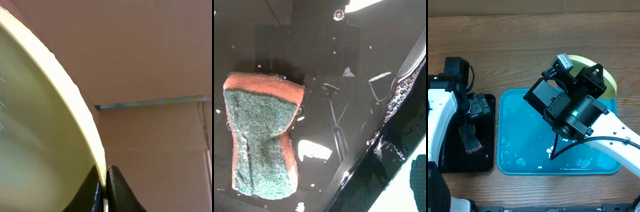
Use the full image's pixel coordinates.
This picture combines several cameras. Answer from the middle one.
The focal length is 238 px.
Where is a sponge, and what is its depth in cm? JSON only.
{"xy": [263, 135], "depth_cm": 16.5}
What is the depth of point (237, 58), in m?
0.17
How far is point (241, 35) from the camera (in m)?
0.17
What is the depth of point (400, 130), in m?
0.17
